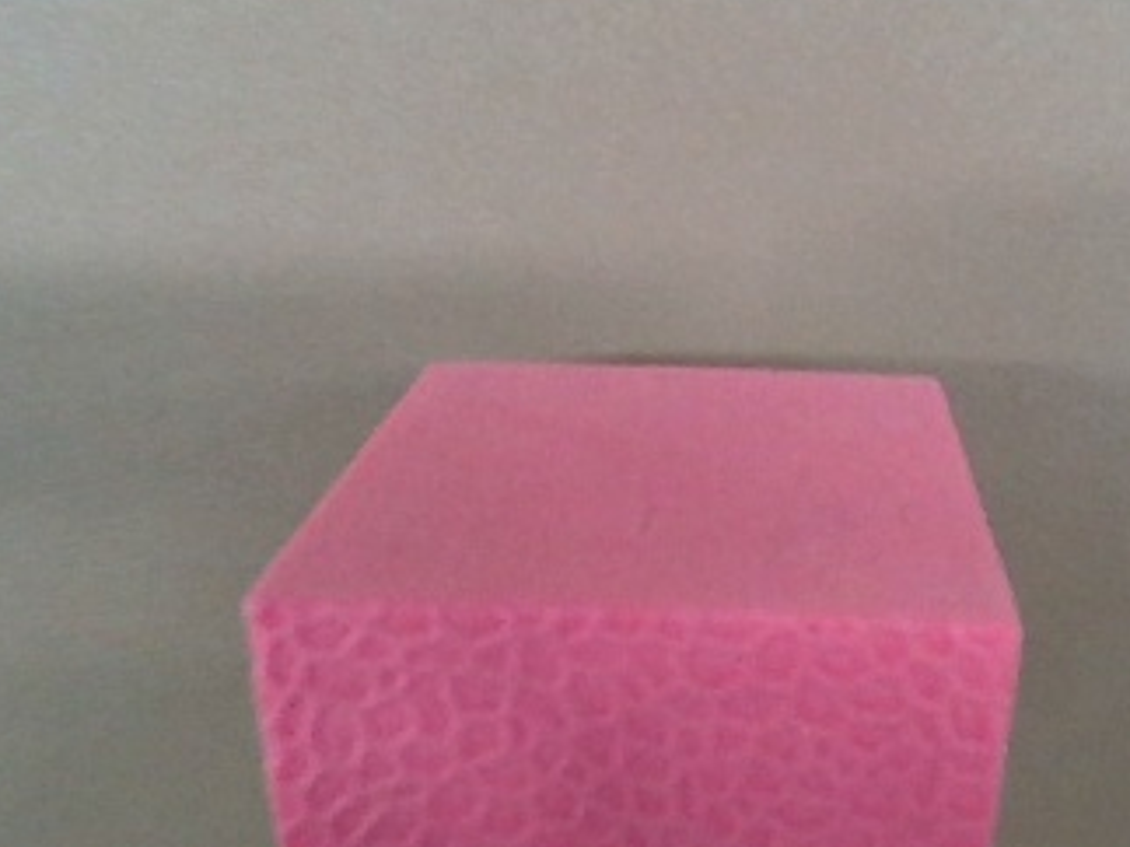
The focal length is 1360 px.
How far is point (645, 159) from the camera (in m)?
0.173
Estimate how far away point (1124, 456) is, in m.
0.185
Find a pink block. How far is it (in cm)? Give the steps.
Location: (638, 656)
Opposite edges: (271, 771), (998, 771)
Span in the image = 998 − 271 = 727 px
Physical span ≈ 5.8 cm
Distance = focal length × physical span ÷ span in the image = 1360 × 5.8 ÷ 727 = 10.9 cm
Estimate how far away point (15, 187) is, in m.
0.172
